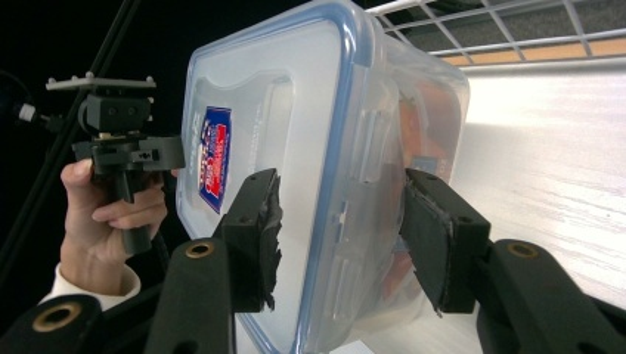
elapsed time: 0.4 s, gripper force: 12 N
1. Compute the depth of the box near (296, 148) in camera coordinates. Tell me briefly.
It's roughly 9.7 centimetres from the lens.
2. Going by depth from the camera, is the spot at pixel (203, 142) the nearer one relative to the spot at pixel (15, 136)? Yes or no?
yes
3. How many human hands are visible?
One hand.
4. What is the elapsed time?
The elapsed time is 0.4 s.
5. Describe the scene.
A clear plastic container with a blue-edged lid and a red and blue label sits between two black gripper jaws. On the left, a hand holds a black device against a dark background. A pale surface and part of a white wire grid are on the right.
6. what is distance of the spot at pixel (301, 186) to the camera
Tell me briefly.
The camera is 9.4 centimetres from the spot at pixel (301, 186).
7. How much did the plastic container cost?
The photo doesn't show what the container cost, so I can't tell.
